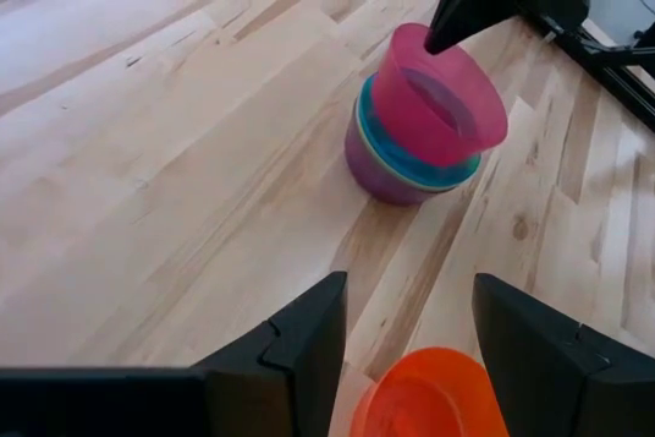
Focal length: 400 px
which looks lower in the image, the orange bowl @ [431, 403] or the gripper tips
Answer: The orange bowl @ [431, 403] is lower in the image.
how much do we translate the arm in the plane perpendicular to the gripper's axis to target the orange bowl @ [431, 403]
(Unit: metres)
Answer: 0.028 meters right and 0.176 meters down should do it.
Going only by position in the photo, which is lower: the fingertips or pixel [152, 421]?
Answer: In the photo, pixel [152, 421] appears lower than the fingertips.
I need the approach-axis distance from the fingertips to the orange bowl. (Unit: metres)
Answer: I'd say 0.140 meters.
